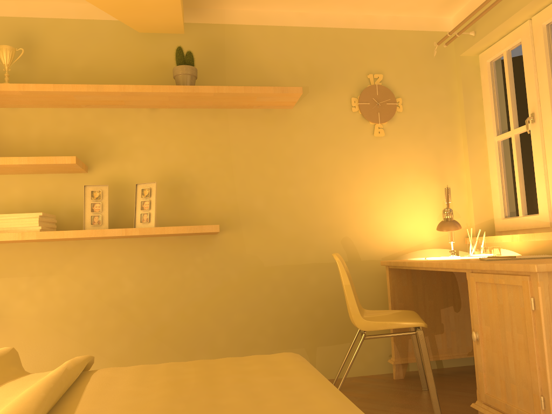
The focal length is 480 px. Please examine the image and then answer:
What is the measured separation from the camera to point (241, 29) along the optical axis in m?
3.12

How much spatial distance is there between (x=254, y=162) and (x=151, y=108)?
72 centimetres

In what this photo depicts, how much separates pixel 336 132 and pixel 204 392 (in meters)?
2.18

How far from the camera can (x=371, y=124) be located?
321 centimetres

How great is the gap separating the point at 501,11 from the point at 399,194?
4.12 feet

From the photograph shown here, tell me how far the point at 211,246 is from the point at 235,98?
91 cm

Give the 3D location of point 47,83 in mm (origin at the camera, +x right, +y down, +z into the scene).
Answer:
(-1380, -746, 2882)

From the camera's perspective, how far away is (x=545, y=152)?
2.75 metres

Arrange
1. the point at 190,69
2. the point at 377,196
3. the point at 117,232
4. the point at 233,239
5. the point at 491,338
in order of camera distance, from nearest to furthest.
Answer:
1. the point at 491,338
2. the point at 117,232
3. the point at 190,69
4. the point at 233,239
5. the point at 377,196

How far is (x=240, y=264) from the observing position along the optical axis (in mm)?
2966

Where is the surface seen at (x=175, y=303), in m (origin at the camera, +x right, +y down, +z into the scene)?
(-0.61, 0.58, 2.88)

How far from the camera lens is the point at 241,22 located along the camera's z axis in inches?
123

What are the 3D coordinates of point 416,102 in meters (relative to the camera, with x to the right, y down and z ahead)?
(0.97, -0.72, 3.29)

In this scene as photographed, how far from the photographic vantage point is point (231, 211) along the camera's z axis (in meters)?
2.99

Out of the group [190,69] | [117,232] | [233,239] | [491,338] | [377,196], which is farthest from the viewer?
[377,196]

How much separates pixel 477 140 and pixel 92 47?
259cm

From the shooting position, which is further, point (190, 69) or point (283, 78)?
point (283, 78)

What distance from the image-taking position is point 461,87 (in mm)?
3313

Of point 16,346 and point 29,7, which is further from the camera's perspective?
point 29,7

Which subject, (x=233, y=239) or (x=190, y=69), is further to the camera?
(x=233, y=239)

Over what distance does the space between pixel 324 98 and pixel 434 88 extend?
0.80m

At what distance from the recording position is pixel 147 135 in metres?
2.95

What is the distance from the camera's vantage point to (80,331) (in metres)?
2.77
